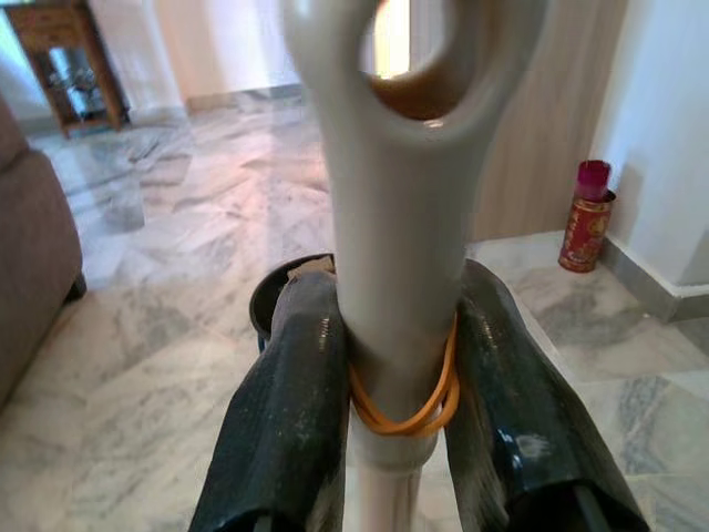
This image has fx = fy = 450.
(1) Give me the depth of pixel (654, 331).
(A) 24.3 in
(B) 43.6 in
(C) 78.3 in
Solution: B
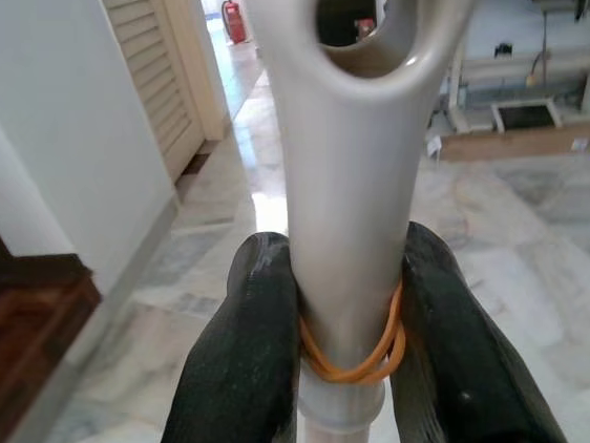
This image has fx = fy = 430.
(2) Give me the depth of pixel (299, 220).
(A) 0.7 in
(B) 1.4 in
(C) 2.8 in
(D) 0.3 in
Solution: C
